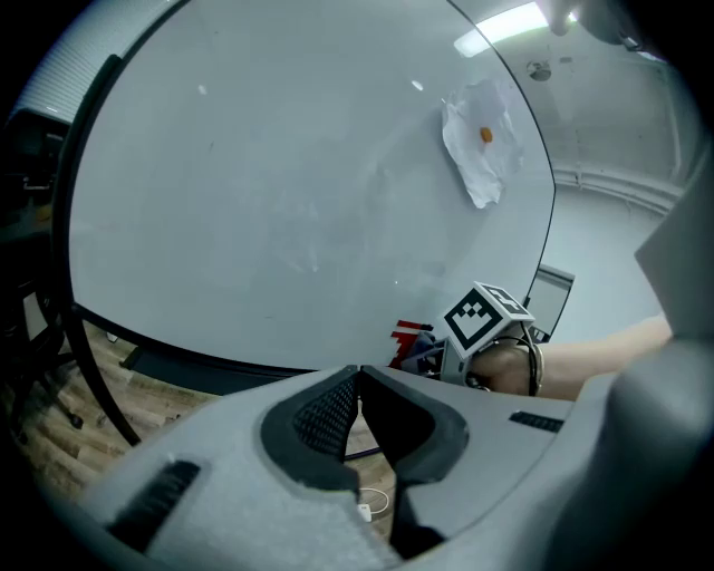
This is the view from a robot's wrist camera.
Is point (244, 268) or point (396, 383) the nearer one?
point (396, 383)
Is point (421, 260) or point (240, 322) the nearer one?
point (240, 322)
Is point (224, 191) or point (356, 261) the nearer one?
point (224, 191)
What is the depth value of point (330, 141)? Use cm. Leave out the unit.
13.7
